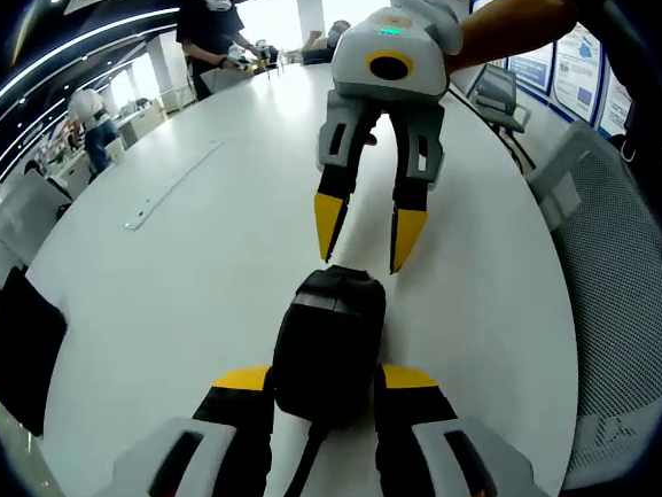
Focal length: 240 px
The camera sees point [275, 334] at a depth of 17.9 centimeters.
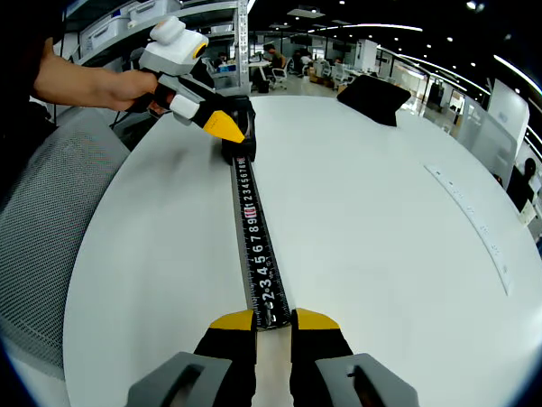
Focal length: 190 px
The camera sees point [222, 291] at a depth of 14.0 centimeters.
